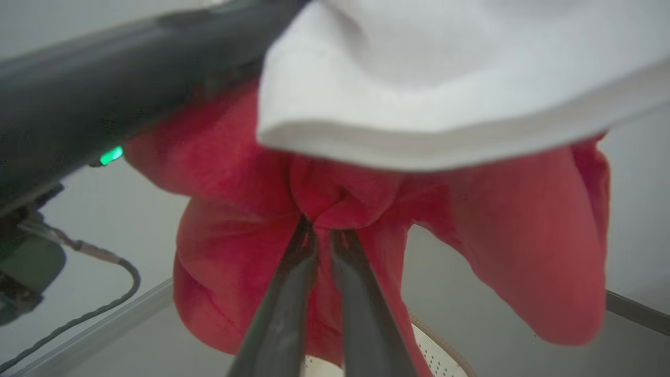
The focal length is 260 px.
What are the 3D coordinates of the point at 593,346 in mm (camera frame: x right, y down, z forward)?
(508, 273, 463)

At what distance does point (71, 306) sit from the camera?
17.01 inches

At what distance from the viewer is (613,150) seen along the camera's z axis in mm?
382

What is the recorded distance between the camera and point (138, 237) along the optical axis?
0.491m

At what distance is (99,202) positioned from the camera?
44.1 cm

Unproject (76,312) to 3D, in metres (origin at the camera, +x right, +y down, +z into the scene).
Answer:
(-0.465, 0.191, 0.436)

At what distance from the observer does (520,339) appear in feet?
1.642

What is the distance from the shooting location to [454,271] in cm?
58.8

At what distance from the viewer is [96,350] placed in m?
0.460

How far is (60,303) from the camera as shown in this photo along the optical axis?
426mm

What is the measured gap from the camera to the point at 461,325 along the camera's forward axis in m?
0.550
